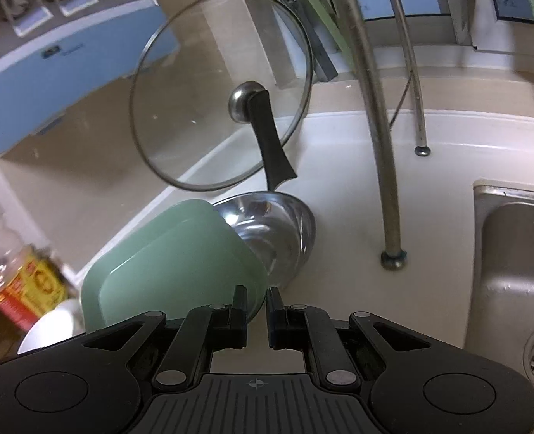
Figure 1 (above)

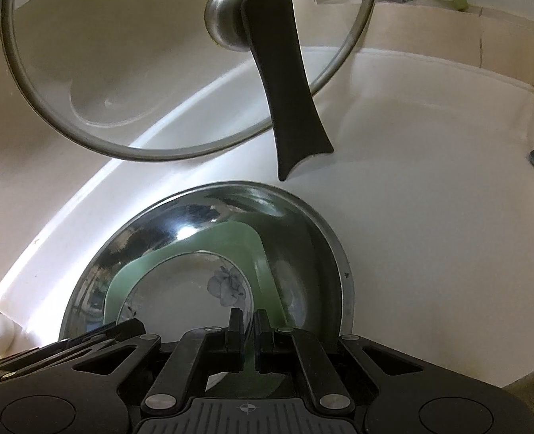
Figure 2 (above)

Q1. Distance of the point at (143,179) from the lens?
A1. The point at (143,179) appears at a camera distance of 0.309 m.

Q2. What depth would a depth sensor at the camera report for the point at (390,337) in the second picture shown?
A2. From where the picture was taken, the point at (390,337) in the second picture shown is about 0.152 m away.

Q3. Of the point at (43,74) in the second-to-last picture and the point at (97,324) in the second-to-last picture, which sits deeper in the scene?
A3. Of the point at (43,74) in the second-to-last picture and the point at (97,324) in the second-to-last picture, the more distant from the viewpoint is the point at (43,74) in the second-to-last picture.

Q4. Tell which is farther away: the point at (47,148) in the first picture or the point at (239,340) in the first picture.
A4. Checking the point at (47,148) in the first picture against the point at (239,340) in the first picture, the farther from the camera turns out to be the point at (47,148) in the first picture.

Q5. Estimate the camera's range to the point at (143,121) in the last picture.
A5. The distance from the camera to the point at (143,121) in the last picture is 0.299 m.

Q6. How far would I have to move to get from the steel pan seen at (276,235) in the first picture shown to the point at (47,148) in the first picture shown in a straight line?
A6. The direct distance between the steel pan seen at (276,235) in the first picture shown and the point at (47,148) in the first picture shown works out to 0.329 m.

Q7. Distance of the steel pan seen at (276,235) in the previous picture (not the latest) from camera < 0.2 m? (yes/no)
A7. no

